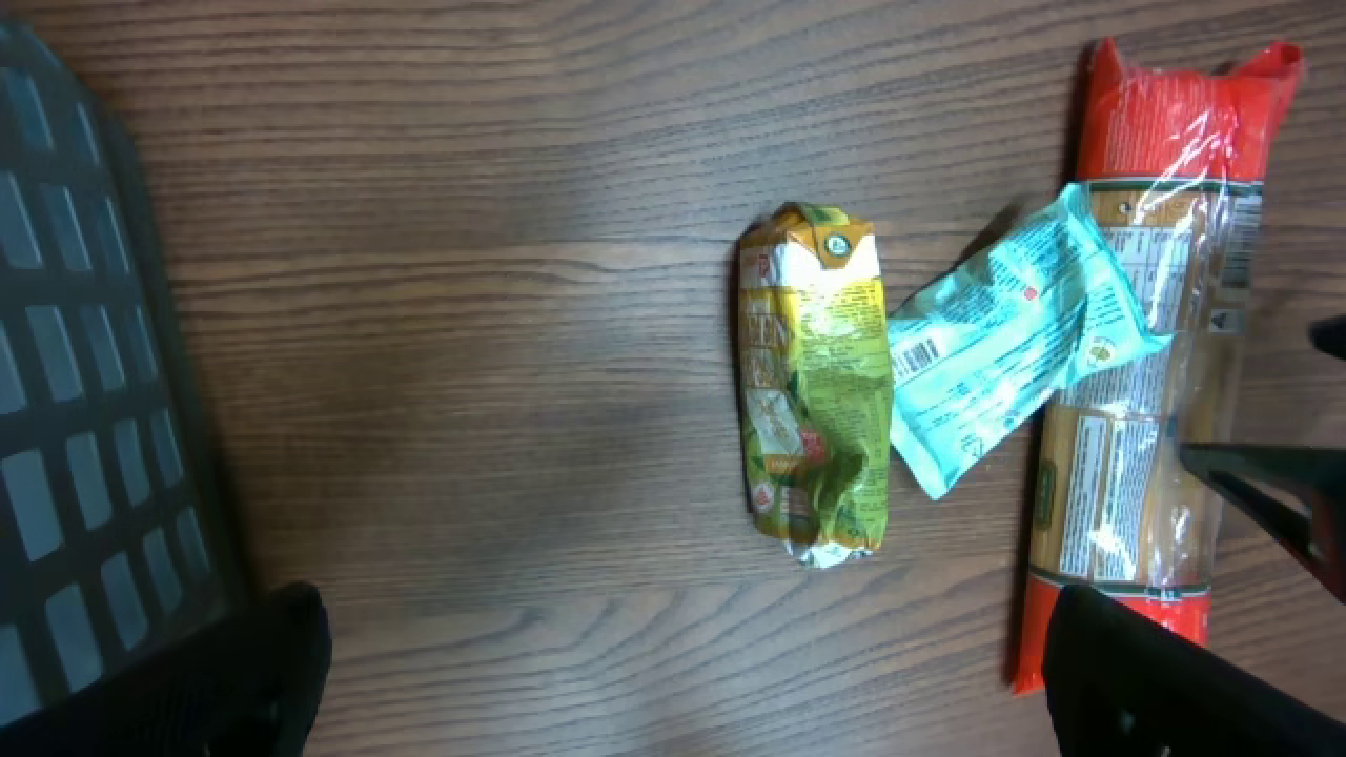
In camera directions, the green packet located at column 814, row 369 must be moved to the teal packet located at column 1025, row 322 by 10 cm to the right, 2 cm up and 4 cm forward.
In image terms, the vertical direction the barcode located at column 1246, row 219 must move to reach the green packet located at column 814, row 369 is down.
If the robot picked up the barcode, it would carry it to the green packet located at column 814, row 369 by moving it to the left in the frame.
